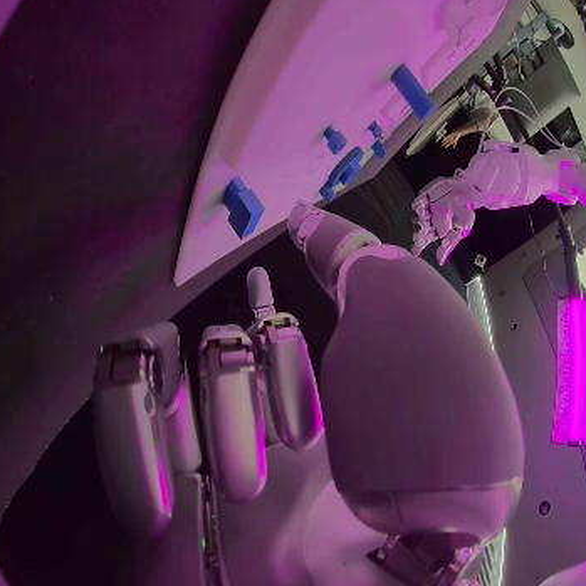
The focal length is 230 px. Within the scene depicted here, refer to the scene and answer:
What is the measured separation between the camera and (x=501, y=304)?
176.6cm

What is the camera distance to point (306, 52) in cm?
7.0

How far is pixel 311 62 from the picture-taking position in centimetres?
7.6

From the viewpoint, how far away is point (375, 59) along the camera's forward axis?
0.100m

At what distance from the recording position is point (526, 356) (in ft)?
3.916

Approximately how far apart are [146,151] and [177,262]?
9.5 cm

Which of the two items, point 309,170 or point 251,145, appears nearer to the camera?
point 251,145

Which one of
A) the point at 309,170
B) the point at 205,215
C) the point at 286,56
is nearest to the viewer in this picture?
the point at 286,56

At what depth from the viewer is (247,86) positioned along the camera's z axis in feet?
0.257

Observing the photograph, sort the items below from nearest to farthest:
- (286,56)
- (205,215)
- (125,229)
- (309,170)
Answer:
(286,56)
(125,229)
(205,215)
(309,170)

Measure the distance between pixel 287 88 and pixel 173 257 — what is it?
0.414 feet

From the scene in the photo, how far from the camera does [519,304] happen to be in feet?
4.963

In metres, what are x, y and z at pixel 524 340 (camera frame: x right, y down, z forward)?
(1.992, 0.315, 1.285)

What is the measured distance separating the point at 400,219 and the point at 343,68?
1.931 metres

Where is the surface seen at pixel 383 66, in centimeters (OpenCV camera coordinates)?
(5.4, -12.0, 11.2)

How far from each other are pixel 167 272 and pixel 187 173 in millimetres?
82

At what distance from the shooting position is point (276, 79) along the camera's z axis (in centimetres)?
7.4

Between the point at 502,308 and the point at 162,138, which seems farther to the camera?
the point at 502,308

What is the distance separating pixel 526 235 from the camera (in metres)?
1.767

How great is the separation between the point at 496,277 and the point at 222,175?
3.150m

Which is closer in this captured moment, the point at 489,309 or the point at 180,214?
the point at 180,214

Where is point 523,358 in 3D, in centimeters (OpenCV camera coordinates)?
(188.8, 42.8, 122.0)

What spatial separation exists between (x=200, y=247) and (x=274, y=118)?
10.6 centimetres
